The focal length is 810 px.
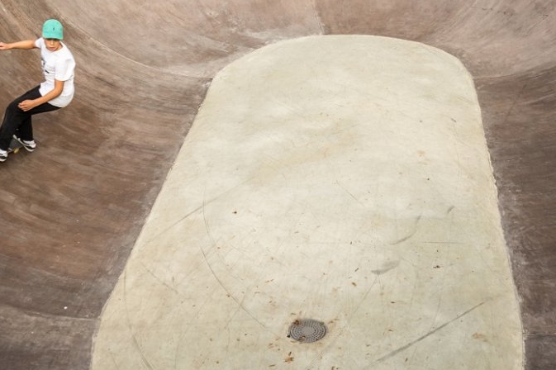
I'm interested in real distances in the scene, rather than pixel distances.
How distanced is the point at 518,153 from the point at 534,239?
4.53 feet

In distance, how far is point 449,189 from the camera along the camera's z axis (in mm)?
6471

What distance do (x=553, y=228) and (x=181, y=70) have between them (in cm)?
447

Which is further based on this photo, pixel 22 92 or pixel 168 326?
pixel 22 92

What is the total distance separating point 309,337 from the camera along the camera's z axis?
5092mm

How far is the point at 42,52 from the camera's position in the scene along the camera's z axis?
19.3 feet

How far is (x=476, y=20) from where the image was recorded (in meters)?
9.92

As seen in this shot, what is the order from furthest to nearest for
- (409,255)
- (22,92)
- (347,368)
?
(22,92), (409,255), (347,368)

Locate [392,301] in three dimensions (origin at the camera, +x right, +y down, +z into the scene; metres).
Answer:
(0.75, 0.76, 5.32)

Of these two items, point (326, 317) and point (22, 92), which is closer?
point (326, 317)

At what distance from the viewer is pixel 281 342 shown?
199 inches

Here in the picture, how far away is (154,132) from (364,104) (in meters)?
2.01

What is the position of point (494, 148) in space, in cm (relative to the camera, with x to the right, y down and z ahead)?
(194, -33, 725)

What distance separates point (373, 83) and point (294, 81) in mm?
804

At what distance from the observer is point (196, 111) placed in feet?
26.3

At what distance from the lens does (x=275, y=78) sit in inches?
333

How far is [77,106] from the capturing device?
24.3 ft

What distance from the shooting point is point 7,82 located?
7092mm

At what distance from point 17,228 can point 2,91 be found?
172 centimetres

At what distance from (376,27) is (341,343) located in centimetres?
596

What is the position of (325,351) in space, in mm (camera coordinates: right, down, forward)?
(287, 1009, 4984)

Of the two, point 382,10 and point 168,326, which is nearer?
point 168,326

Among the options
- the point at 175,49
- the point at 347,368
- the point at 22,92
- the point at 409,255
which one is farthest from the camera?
the point at 175,49
